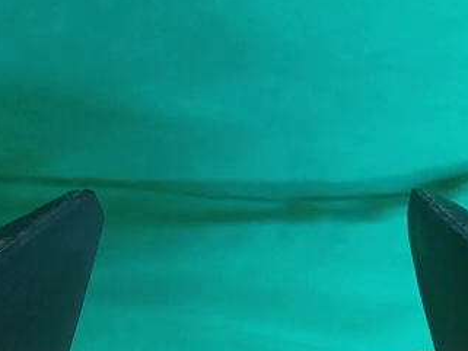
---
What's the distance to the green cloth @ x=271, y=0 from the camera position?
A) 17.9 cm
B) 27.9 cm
A)
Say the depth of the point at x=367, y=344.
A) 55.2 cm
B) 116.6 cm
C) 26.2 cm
C)
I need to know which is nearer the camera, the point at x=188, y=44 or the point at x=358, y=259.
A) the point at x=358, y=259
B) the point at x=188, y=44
B)
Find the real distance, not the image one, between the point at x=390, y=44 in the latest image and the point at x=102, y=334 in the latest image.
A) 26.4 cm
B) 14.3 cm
B)
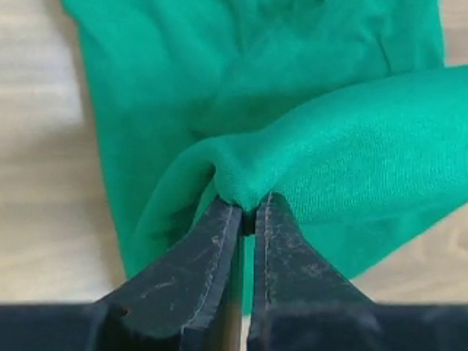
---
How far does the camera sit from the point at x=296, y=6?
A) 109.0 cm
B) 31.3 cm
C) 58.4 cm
B)
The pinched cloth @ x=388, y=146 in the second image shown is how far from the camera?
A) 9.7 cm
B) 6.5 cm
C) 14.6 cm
C)
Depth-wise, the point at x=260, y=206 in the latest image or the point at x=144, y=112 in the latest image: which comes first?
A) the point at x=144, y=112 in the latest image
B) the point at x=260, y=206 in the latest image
B)
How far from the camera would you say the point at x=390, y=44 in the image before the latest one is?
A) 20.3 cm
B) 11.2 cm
A)
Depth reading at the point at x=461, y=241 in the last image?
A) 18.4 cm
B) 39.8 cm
B)
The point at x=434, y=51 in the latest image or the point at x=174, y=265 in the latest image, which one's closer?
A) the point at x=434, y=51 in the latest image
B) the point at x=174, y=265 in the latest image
B)
